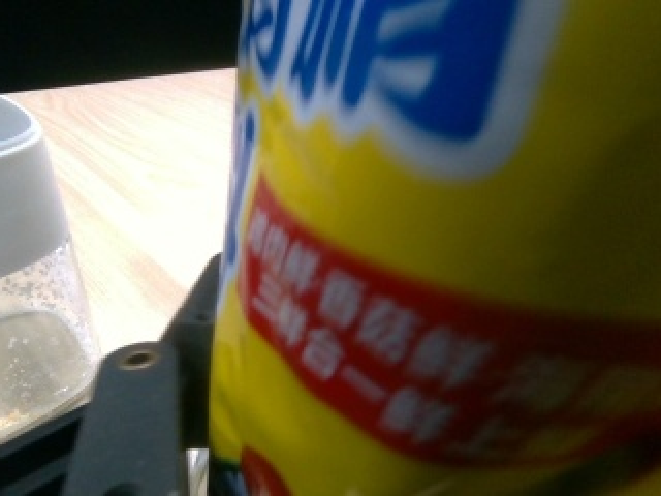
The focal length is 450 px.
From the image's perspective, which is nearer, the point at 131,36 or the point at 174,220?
the point at 174,220

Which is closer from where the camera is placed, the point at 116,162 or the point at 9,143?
the point at 9,143

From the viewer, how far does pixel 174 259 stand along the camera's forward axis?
25.8cm

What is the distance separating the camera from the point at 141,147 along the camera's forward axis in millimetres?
393

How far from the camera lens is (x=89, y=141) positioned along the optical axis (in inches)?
15.65

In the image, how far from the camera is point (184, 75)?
61.1 cm

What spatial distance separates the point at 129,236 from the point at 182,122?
217 mm

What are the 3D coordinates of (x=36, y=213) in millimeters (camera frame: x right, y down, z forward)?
(-87, -10, 129)

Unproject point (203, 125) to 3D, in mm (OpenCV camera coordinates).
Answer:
(-130, -125, 454)

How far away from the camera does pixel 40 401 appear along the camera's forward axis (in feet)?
0.550

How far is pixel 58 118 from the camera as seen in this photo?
1.452 ft

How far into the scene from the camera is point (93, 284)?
23.4 centimetres

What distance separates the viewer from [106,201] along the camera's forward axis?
12.20 inches

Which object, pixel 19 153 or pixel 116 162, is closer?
pixel 19 153

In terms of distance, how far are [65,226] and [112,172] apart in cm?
22.4

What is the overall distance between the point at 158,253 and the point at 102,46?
0.528 meters

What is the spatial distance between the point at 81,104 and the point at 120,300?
360 millimetres

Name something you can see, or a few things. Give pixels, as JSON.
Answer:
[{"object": "pouch", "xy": [496, 238]}]
